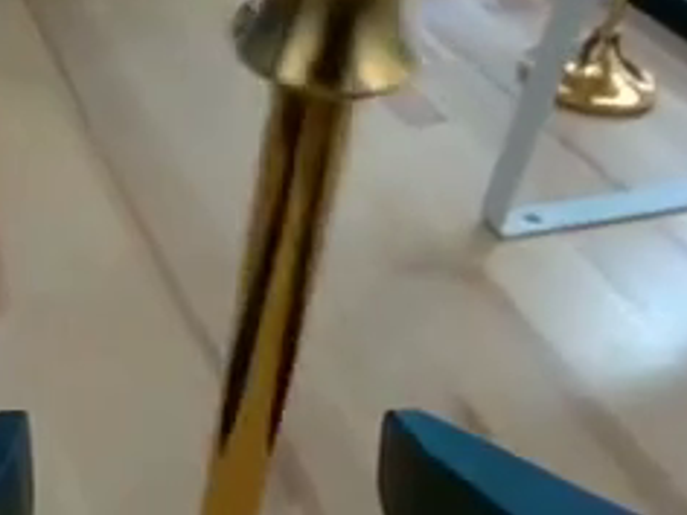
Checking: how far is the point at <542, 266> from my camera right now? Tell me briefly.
The range from the camera to the point at <542, 266> is 39.1cm.
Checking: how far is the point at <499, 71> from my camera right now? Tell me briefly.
The range from the camera to the point at <499, 71> is 51.7cm.
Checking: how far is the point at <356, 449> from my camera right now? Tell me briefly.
The range from the camera to the point at <356, 449> is 29.8cm.
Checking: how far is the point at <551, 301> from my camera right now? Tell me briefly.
The range from the camera to the point at <551, 301> is 37.5cm.
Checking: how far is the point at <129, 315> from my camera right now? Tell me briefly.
The range from the camera to the point at <129, 315> is 32.3cm.
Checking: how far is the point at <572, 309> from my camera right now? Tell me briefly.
The range from the camera to the point at <572, 309> is 37.3cm.
